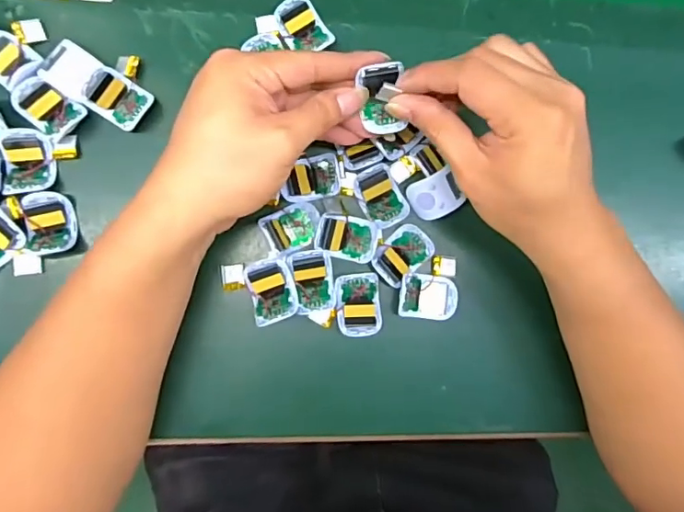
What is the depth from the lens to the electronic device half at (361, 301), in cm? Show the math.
Edge pixels: (358, 273), (358, 337)
True size across the view ≈ 4.4 cm
Size in the image = 337 - 273 = 64 px
Focal length ≈ 520 px
Distance = focal length × true size / size in the image = 520 × 4.4 / 64 = 35.8 cm
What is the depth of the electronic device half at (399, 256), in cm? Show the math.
Edge pixels: (378, 274), (424, 232)
True size across the view ≈ 4.4 cm
Size in the image = √((424 - 378)² + (274 - 232)²) = 62 px
Distance = focal length × true size / size in the image = 520 × 4.4 / 62 = 36.9 cm
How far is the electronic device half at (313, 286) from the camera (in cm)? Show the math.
Edge pixels: (306, 251), (319, 310)
True size across the view ≈ 4.2 cm
Size in the image = √((319 - 306)² + (310 - 251)²) = 60 px
Distance = focal length × true size / size in the image = 520 × 4.2 / 60 = 36.4 cm
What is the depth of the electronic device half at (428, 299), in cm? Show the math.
Edge pixels: (398, 296), (458, 296)
True size across the view ≈ 4.2 cm
Size in the image = 458 - 398 = 60 px
Distance = focal length × true size / size in the image = 520 × 4.2 / 60 = 36.4 cm
